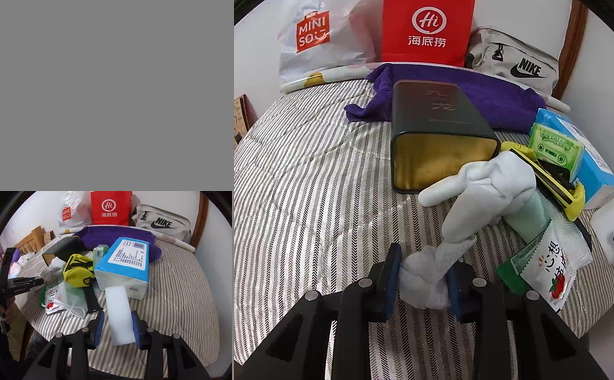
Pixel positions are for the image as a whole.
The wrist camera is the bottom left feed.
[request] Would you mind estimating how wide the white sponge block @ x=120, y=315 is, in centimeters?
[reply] 2.9 cm
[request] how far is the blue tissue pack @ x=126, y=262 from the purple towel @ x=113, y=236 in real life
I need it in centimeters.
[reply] 29.0 cm
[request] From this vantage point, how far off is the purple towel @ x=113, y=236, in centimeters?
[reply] 35.6 cm
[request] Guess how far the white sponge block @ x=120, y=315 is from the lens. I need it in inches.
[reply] 4.4 in
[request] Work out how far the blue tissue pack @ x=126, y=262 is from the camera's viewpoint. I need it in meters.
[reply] 0.146 m
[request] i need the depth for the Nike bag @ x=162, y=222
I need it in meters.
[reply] 0.327 m
